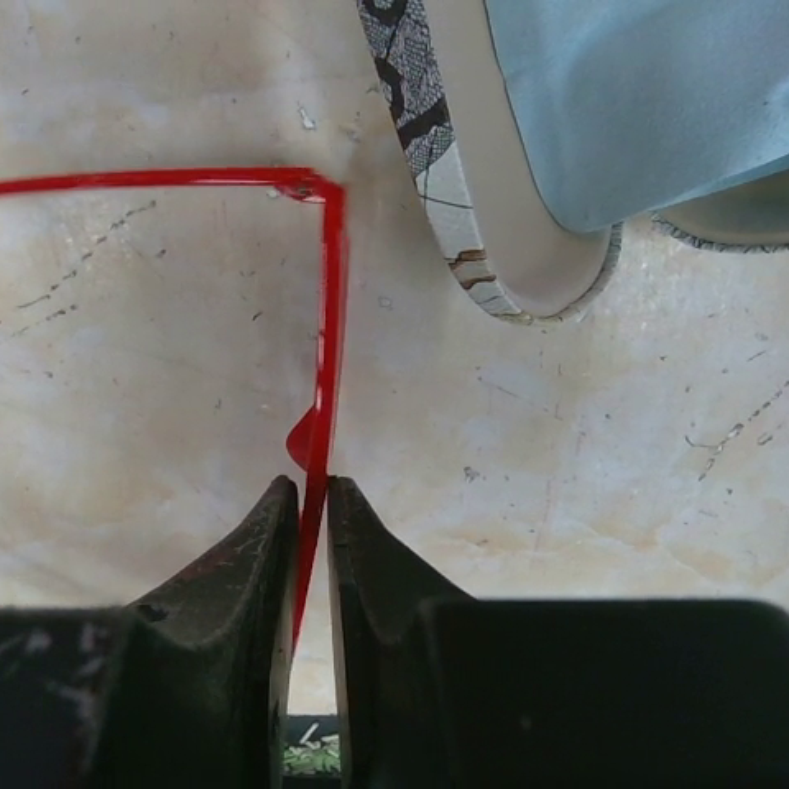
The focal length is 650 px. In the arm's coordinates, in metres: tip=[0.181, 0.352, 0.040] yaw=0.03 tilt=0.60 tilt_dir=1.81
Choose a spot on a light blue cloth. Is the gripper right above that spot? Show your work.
Light blue cloth: pixel (651, 102)
Going straight down, the gripper lands at: (329, 450)
Offset right in the picture ≈ 0.062 m
Offset up in the picture ≈ 0.081 m
Picture right, in the arm's axes = (cos(yaw), sin(yaw)) = (cos(0.03), sin(0.03)) = (1.000, 0.030)
Picture up, in the arm's axes = (-sin(yaw), cos(yaw)) = (-0.030, 1.000)
Move = offset right × picture right + offset up × picture up = 0.062 × (1.000, 0.030) + 0.081 × (-0.030, 1.000) = (0.060, 0.083) m
Target = tip + move = (0.181, 0.352) + (0.060, 0.083) = (0.241, 0.435) m
Distance to move = √(0.060² + 0.083²) = 0.102 m
Lined up (within 0.02 m)? 0.102 ≥ 0.02, so no
